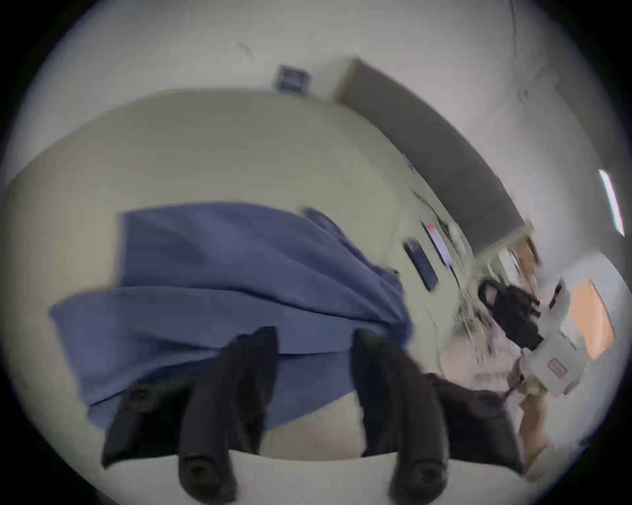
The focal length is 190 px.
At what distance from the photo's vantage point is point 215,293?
0.200 m

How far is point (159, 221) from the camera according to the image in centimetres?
20.6

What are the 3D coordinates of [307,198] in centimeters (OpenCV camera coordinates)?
(-1.7, -11.3, 37.3)

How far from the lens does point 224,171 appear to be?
314mm

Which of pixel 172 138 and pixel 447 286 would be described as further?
pixel 447 286

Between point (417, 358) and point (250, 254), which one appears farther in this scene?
point (417, 358)

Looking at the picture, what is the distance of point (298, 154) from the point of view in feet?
1.417

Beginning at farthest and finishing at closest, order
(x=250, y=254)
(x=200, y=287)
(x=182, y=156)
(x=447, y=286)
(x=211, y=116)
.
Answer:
1. (x=447, y=286)
2. (x=211, y=116)
3. (x=182, y=156)
4. (x=250, y=254)
5. (x=200, y=287)

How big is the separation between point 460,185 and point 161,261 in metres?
0.934

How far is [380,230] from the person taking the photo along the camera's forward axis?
429 millimetres

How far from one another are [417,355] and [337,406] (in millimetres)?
207

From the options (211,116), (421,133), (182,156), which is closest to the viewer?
(182,156)

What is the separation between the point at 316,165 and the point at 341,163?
9.4 cm

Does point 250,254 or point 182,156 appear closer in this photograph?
point 250,254

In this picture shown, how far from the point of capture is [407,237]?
18.69 inches

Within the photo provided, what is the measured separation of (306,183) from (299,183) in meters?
0.019

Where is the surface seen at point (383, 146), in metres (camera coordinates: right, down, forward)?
(0.287, -0.457, 0.682)

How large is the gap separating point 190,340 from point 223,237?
0.136m

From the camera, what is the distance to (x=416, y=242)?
483mm

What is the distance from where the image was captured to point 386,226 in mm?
451

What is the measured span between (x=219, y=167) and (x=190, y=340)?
31.0 centimetres

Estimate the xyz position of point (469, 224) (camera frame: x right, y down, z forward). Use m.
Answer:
(0.643, -0.123, 0.608)

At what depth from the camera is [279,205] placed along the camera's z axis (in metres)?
0.333
